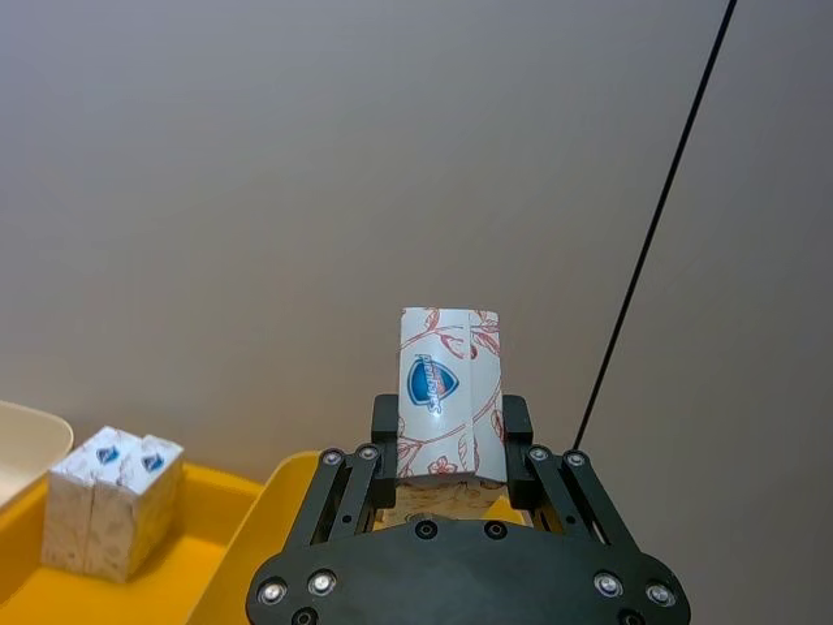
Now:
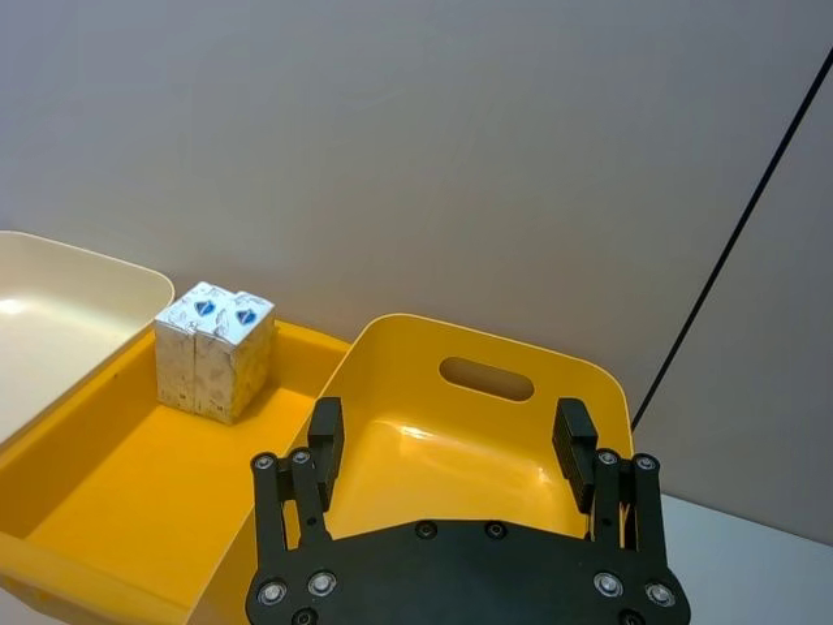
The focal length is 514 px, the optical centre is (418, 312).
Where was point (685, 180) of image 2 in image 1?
[555, 328]
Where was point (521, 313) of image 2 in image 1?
hidden
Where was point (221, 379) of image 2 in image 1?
[120, 533]
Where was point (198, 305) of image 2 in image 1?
[100, 452]
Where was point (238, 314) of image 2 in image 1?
[144, 460]
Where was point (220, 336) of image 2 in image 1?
[123, 486]
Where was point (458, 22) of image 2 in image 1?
[361, 202]
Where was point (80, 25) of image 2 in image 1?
[6, 187]
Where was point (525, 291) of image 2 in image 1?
hidden
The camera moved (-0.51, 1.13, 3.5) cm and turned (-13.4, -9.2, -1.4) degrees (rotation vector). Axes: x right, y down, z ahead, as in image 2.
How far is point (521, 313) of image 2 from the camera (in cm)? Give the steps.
Same point in image 1: hidden, so can't triangulate
Depth: about 39.7 cm
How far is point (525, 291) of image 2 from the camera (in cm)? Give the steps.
Same point in image 1: hidden, so can't triangulate
Depth: about 38.5 cm
